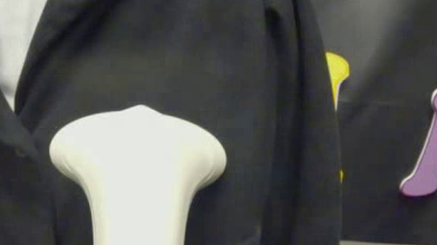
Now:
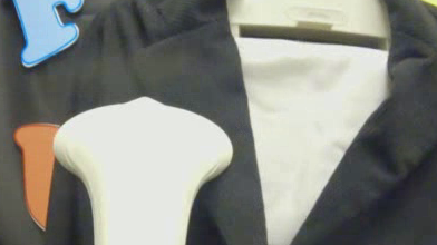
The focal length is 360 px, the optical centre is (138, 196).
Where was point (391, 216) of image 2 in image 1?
[100, 42]
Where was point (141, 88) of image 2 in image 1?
out of view
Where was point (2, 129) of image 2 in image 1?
out of view
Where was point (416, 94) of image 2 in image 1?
out of view
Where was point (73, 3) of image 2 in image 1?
out of view
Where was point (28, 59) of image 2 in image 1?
out of view
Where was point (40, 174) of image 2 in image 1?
out of view
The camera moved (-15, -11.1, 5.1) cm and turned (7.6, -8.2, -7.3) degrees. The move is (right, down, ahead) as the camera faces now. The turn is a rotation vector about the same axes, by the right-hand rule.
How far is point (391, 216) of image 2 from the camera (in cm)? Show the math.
Match in image 1: (100, 42)
Lens distortion: too large to triangulate
Depth by eye ~ 19.9 cm
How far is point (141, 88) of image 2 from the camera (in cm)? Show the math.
Match in image 1: out of view, so can't triangulate
Depth by eye ~ 25.6 cm
